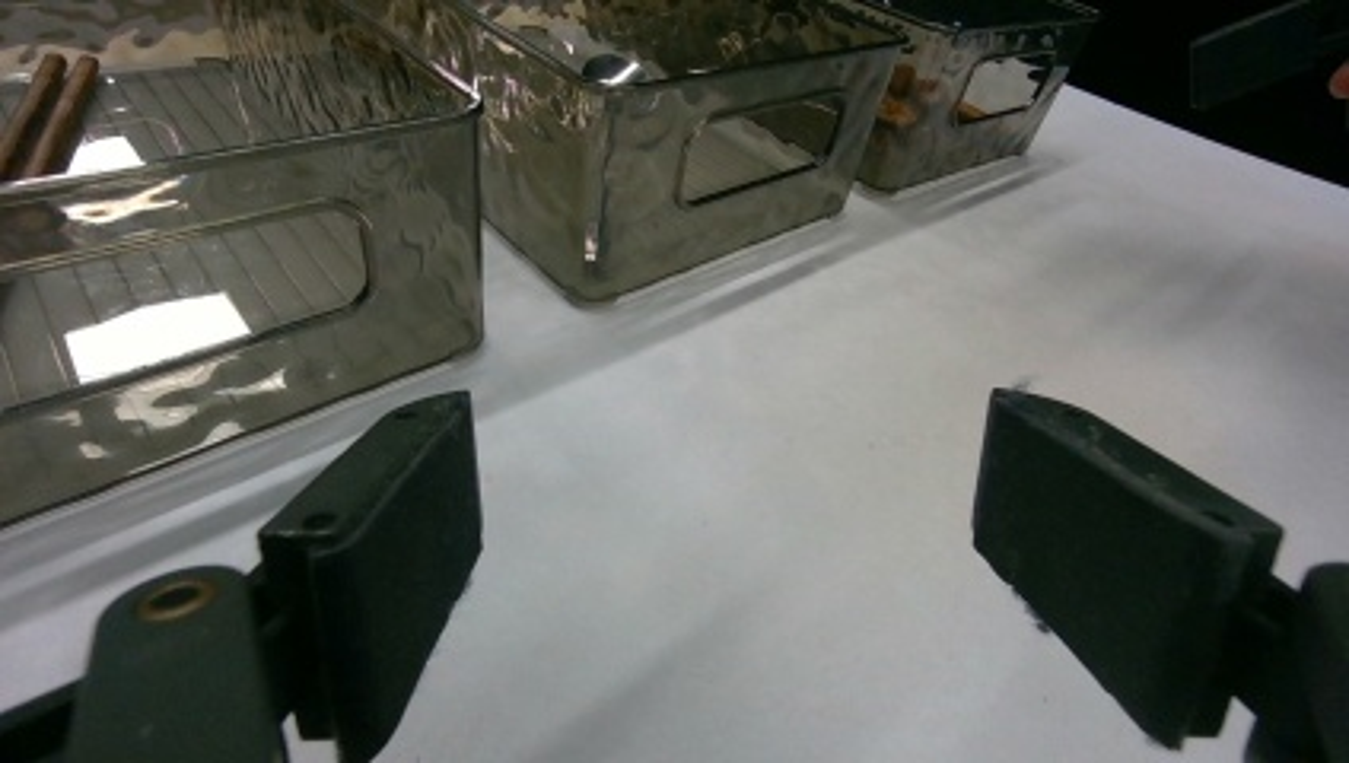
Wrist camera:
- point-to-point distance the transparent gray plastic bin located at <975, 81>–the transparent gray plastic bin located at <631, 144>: 20.2cm
